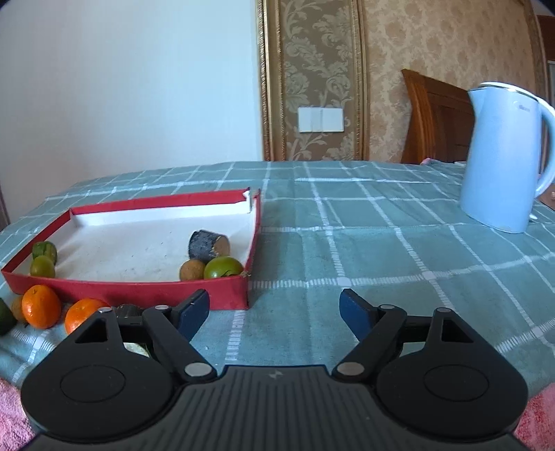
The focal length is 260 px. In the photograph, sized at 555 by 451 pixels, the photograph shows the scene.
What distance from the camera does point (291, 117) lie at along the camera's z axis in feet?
2.713

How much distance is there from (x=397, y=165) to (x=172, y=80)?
0.781m

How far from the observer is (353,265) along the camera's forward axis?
0.819ft

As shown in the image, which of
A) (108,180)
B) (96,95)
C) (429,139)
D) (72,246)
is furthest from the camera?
(429,139)

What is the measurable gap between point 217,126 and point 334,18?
60.8 cm

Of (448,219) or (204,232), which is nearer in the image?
(204,232)

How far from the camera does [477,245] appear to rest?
26.4 cm

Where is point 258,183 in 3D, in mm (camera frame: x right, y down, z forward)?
(-31, -93, 494)

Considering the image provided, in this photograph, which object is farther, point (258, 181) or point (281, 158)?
point (281, 158)

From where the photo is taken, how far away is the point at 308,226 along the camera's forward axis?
0.326 meters

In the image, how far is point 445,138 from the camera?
939 millimetres

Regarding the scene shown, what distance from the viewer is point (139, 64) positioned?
0.684 metres

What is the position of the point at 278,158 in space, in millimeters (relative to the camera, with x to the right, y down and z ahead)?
(13, -250, 871)

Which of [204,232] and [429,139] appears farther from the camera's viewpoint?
[429,139]

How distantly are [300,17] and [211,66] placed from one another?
1.192ft

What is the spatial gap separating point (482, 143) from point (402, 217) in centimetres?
19.3

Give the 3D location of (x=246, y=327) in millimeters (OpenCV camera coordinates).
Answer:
(-21, 72, 184)

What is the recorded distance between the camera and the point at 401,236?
294 mm

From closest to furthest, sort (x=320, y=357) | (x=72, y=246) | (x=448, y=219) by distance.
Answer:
1. (x=320, y=357)
2. (x=72, y=246)
3. (x=448, y=219)

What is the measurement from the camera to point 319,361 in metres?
0.154

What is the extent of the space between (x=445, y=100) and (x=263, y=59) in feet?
2.818

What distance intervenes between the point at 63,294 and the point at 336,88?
958 millimetres

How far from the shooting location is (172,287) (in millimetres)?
182
